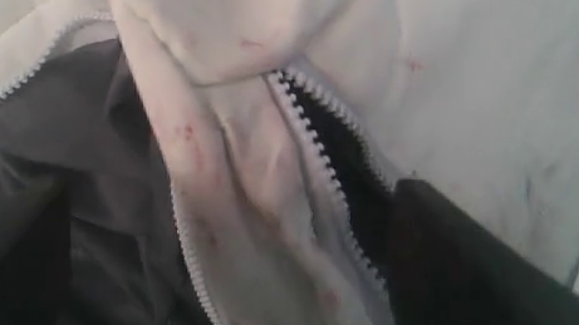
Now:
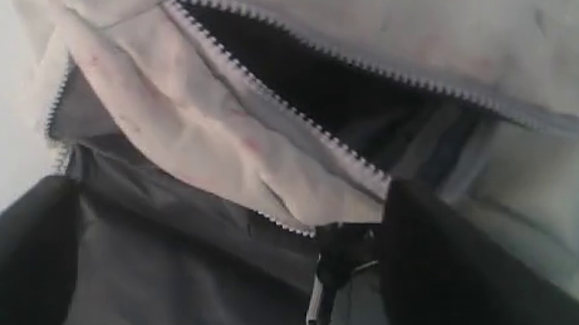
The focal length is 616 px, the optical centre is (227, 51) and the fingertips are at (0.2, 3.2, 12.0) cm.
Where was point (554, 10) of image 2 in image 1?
[539, 184]
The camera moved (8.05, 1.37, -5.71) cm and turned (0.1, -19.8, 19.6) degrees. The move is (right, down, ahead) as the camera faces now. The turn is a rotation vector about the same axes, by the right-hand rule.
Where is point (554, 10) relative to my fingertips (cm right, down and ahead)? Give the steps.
In image 1: (539, 184)
Lens distortion: small
Without the rotation = (539, 184) rotated by (-0.1, 19.8, -19.6) degrees = (916, 35)
Disparity in x = 916 - 554 = 362 px
Pixels from centre = 916 - 227 = 689 px
Depth = (focal length · move right - pixels from centre · move ahead) / disparity = (616 · 8.05 - 689 · (-5.71)) / 362 = (4958.8 - (-3934.19)) / 362 = 8892.99 / 362 = 24.6 cm
Right of the camera ≈ 12.9 cm
Down from the camera ≈ -1.6 cm
Offset = (right, down, depth) - fingertips = (12.9, -1.6, 24.6) - (0.2, 3.2, 12.0) = (12.7, -4.8, 12.6) cm
Between the fingers? no
